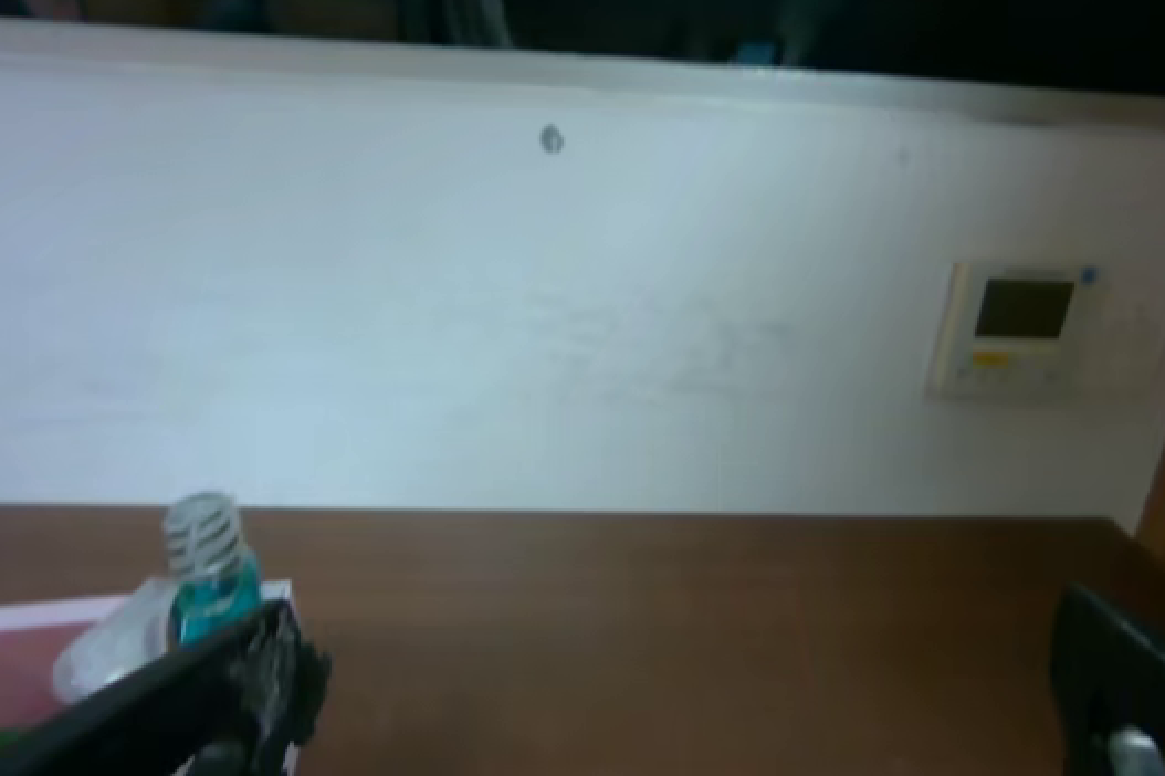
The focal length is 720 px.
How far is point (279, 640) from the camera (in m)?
0.09
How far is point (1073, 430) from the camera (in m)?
0.68
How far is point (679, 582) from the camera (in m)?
0.59
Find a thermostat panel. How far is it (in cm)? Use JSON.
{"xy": [1026, 330], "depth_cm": 62.7}
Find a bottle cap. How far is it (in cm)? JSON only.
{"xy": [200, 567], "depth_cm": 34.0}
